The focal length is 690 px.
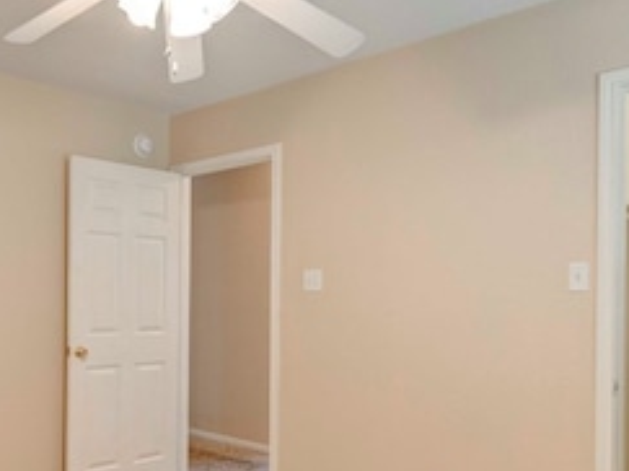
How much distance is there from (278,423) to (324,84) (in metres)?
1.79

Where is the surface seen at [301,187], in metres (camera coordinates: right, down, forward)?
(-0.10, -0.24, 3.72)

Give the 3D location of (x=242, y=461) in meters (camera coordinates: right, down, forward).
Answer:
(-0.56, 1.68, 4.95)

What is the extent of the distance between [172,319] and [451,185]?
190 cm

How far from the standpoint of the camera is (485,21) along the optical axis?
3182 mm

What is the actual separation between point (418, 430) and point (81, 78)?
2.45 meters

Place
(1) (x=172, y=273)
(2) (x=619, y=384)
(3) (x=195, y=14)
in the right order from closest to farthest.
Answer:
(3) (x=195, y=14) < (2) (x=619, y=384) < (1) (x=172, y=273)

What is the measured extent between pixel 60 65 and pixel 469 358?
7.82ft

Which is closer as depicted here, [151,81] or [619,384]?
[619,384]

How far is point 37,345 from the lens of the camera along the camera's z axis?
11.5 ft

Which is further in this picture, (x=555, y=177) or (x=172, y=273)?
(x=172, y=273)

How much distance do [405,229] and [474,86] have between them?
2.18 feet

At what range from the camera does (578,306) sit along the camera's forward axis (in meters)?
2.85

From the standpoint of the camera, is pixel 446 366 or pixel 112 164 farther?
pixel 112 164

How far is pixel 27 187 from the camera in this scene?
3510mm

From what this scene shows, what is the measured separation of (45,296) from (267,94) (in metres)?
1.65

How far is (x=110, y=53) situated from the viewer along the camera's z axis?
3.23m

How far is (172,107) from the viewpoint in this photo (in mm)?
4246

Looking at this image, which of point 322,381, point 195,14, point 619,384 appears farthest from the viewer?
point 322,381

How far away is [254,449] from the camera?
5288 millimetres

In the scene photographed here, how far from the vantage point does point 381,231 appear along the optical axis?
340 centimetres

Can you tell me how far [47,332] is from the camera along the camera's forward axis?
3547mm

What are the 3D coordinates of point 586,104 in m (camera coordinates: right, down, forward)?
(0.97, -0.47, 2.91)
